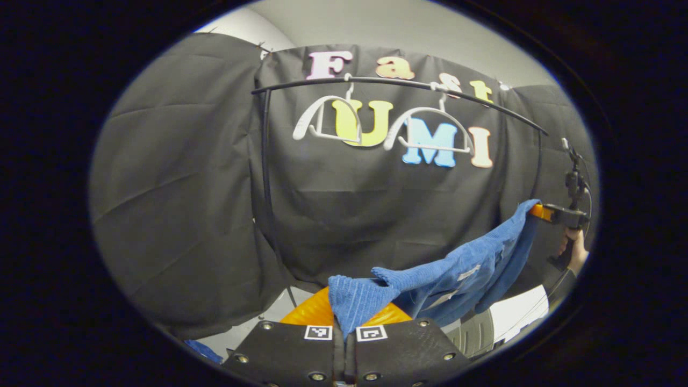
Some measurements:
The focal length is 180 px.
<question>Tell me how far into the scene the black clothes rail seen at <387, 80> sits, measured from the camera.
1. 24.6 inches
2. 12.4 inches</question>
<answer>2. 12.4 inches</answer>
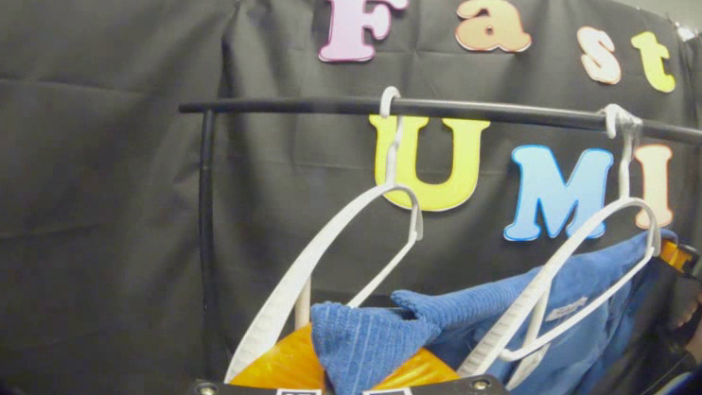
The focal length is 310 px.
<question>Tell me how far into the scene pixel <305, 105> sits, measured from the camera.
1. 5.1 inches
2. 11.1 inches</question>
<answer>2. 11.1 inches</answer>
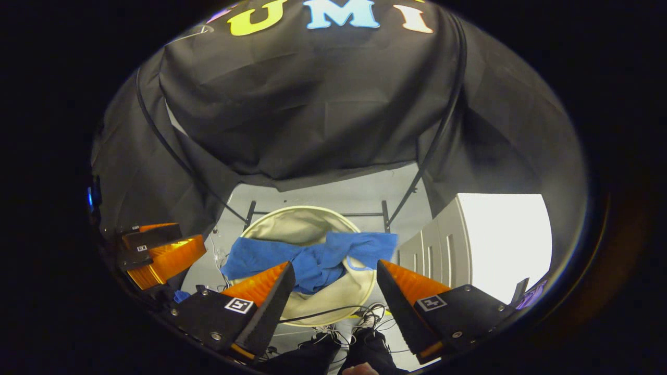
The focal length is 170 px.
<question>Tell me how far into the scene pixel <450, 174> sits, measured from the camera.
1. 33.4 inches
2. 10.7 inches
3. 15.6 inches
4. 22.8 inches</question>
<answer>1. 33.4 inches</answer>
